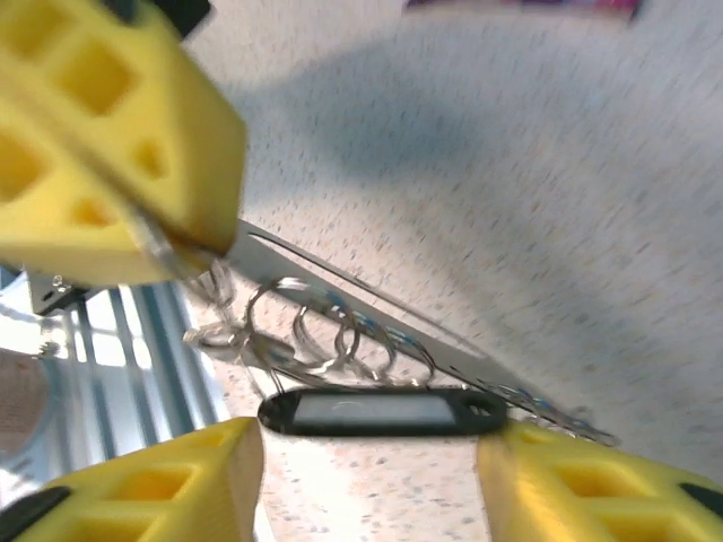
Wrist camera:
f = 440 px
How long is the tag at (382, 412) at its longest point? Measure in inches.
Answer: Best guess, 1.8 inches.
Give me the depth of the tag at (382, 412). Measure in inches.
Answer: Somewhere near 3.0 inches.
